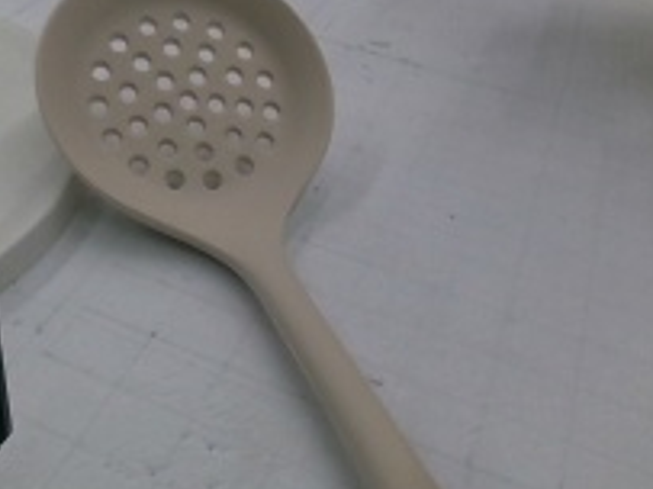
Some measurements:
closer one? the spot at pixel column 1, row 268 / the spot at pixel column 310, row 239 The spot at pixel column 1, row 268 is the nearer one.
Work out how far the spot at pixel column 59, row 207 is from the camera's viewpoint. Looks like 22.5 centimeters.
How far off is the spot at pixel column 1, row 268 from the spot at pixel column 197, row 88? Around 9.4 centimeters, point to point.
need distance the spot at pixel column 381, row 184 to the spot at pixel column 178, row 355 Roughly 11.1 centimeters.
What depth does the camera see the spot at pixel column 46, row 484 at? Close to 16.6 centimeters.
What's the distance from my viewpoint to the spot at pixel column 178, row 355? The camera is 20.0 centimeters from the spot at pixel column 178, row 355.
